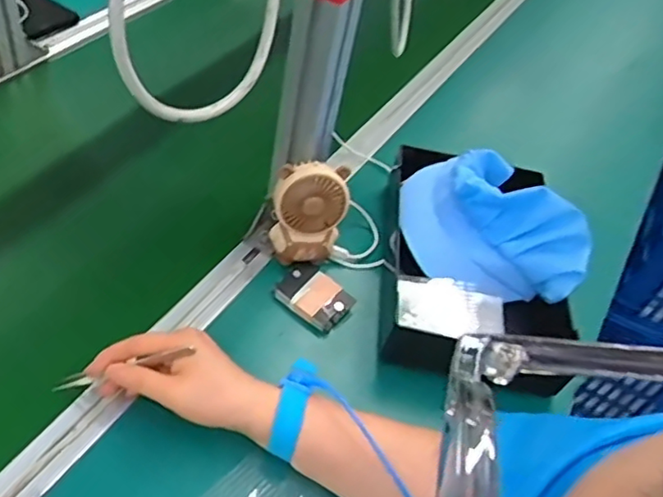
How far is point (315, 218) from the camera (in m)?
0.583
